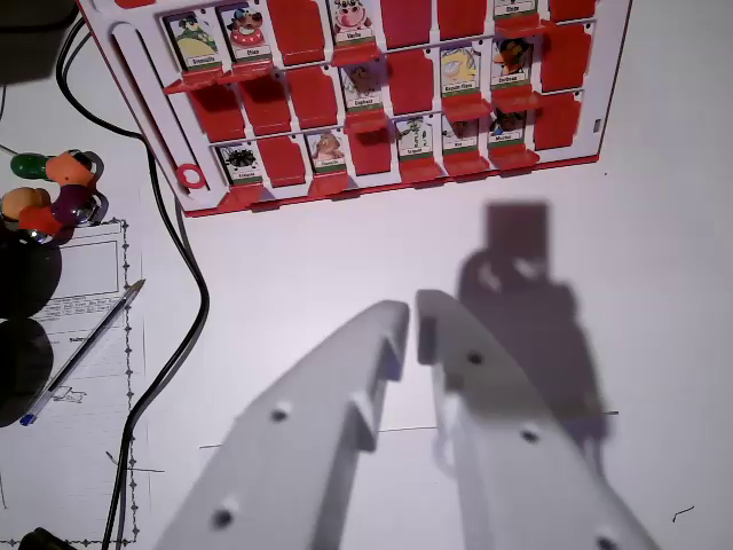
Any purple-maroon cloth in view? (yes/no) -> no
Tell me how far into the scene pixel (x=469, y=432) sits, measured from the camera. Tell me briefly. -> 6.3cm from the camera.
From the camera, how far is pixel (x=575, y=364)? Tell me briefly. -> Looks like 28.0cm.
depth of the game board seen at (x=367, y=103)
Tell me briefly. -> Depth: 25.8cm.
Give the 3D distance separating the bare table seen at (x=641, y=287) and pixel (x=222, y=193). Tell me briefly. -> Straight line: 30.8cm.
